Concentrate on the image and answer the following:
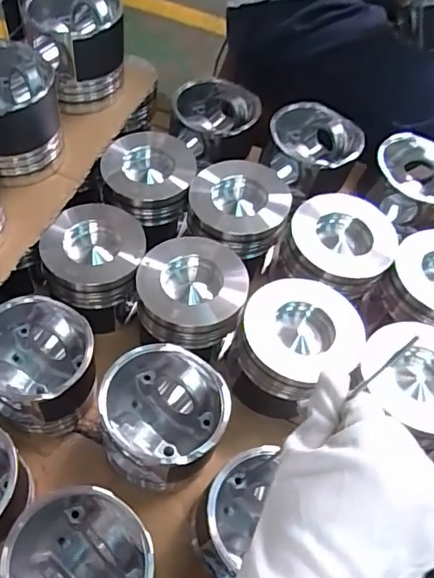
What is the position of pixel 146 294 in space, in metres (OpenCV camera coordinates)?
(-0.075, 0.009, 0.487)

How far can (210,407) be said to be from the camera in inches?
17.83

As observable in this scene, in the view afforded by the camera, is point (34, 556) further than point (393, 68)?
No

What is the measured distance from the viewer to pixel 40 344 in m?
0.483

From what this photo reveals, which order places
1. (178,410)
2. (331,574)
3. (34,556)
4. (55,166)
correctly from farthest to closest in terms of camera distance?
(55,166) > (178,410) > (34,556) > (331,574)

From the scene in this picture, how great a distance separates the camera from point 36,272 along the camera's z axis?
561 mm

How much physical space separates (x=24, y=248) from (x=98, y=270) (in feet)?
0.268

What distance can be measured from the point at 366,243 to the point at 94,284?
294 mm

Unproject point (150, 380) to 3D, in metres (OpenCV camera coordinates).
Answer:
(-0.069, 0.092, 0.469)

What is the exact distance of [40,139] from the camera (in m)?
0.519

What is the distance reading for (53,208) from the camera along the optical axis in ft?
1.733

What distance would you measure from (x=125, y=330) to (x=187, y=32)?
4.240ft

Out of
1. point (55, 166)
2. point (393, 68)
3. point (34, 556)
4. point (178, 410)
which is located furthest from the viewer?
point (393, 68)

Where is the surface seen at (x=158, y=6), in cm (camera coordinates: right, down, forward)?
(-20.1, -81.6, 157.1)

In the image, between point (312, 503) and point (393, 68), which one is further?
point (393, 68)

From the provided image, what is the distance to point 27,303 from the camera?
1.524ft

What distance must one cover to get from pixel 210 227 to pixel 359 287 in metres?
0.172

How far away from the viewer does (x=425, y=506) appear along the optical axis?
0.239 metres

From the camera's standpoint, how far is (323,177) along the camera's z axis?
0.644 m

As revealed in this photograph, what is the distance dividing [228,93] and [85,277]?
35.5cm

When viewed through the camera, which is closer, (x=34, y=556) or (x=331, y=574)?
(x=331, y=574)

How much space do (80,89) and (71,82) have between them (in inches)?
0.61

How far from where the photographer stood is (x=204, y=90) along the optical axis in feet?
2.330
